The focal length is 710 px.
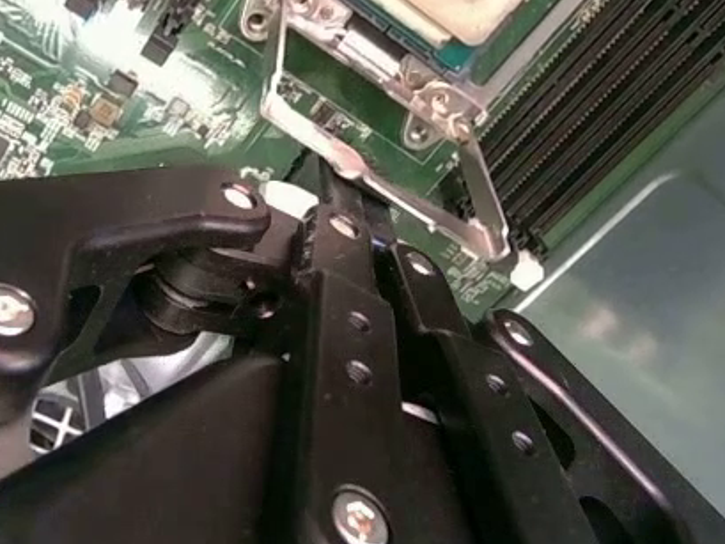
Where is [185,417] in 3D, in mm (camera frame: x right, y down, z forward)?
(-18, 15, 72)

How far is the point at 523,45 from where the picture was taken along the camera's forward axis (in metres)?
0.189

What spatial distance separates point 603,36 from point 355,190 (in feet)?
0.296

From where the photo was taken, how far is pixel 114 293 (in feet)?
0.310

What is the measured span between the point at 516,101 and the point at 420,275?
9.4cm

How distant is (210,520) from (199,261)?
49 millimetres

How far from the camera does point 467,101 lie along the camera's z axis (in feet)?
0.638

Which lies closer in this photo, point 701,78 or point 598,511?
point 598,511

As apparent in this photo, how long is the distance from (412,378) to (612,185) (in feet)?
0.455

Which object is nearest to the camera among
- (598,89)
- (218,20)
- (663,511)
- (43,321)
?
(43,321)

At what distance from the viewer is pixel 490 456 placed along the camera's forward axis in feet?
0.274

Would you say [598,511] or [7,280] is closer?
[7,280]

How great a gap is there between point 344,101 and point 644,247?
9.4cm

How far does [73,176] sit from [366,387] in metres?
0.049

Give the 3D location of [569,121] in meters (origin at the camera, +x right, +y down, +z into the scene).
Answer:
(0.059, -0.043, 0.205)

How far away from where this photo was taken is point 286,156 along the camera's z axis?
0.202 metres

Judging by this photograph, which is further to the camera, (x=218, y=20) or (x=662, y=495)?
(x=218, y=20)

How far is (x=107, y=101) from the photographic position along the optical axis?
18.3 cm

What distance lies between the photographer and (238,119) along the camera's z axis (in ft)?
0.635

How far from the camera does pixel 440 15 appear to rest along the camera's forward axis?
0.175 metres

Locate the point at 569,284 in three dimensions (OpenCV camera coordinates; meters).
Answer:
(0.063, 0.003, 0.224)

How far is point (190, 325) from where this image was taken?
0.107 metres

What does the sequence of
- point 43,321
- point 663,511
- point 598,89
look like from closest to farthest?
point 43,321, point 663,511, point 598,89
